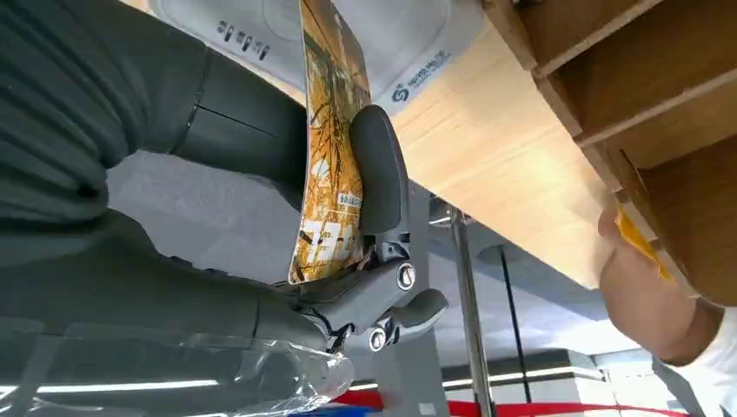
Distance from camera to the surface at 604,19: does it exceed 15 cm?
no
Distance from camera to the surface at 678,90: does it exceed 4 cm?
yes
Distance from camera to the surface at 501,243: does it exceed 300 cm?
no
